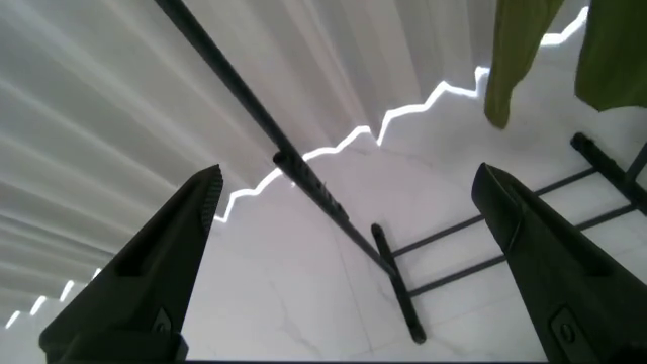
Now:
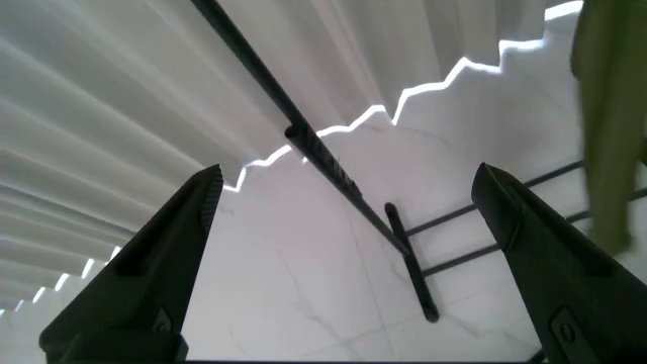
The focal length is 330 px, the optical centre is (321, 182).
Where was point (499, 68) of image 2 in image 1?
[476, 92]
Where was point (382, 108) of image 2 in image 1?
[367, 129]
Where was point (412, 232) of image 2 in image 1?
[399, 252]
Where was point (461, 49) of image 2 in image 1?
[440, 72]
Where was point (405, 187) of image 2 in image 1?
[391, 208]
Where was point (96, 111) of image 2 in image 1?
[82, 135]
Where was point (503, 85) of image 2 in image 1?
[482, 108]
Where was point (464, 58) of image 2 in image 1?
[443, 81]
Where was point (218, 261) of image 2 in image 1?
[204, 285]
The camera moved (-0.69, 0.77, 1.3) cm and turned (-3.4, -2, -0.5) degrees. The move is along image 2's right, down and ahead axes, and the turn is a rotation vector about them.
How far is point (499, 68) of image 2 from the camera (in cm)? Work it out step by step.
Match in image 1: (476, 92)
Lens distortion: small
With the camera's turn undone = (476, 92) rotated by (3.4, 2, 0.5) degrees = (494, 70)
Disparity in x = 494 - 499 = -5 px, too small to triangulate
Estimated depth ≈ 124.3 cm
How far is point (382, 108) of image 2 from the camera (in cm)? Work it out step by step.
Match in image 1: (367, 129)
Lens distortion: small
With the camera's turn undone = (367, 129) rotated by (3.4, 2, 0.5) degrees = (380, 109)
Disparity in x = 380 - 382 = -2 px, too small to triangulate
Estimated depth ≈ 135.6 cm
